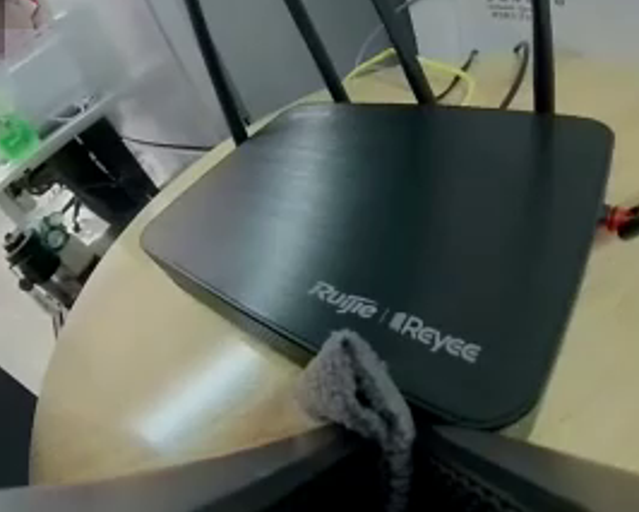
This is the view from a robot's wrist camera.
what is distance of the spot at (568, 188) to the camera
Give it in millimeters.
128 mm

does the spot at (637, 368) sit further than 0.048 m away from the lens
Yes

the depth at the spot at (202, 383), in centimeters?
19.2 cm

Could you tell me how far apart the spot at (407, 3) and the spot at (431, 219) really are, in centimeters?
47.1 cm

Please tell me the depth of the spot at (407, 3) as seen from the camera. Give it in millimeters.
450 mm

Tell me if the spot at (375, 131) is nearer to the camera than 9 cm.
No

